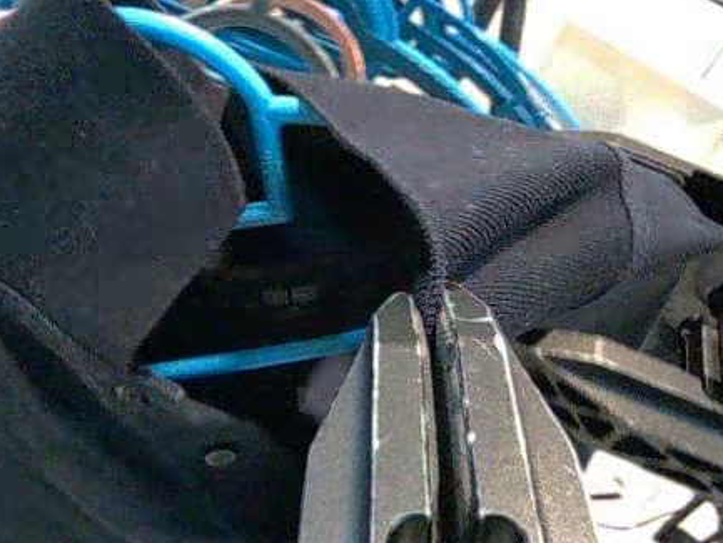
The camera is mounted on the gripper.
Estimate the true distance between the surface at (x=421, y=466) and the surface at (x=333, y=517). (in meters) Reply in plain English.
The vector from the surface at (x=421, y=466) to the surface at (x=333, y=517) has a length of 0.010m.
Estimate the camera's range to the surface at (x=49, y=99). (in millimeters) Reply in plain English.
From the viewpoint of this photo, the surface at (x=49, y=99) is 113mm away.
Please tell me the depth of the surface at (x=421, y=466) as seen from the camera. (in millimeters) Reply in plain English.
The camera sees the surface at (x=421, y=466) at a depth of 68mm.
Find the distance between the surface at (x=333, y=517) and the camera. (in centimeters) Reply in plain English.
In camera coordinates, the surface at (x=333, y=517) has a depth of 6.7cm.
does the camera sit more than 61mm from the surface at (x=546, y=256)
yep
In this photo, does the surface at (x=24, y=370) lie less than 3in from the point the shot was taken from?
nope
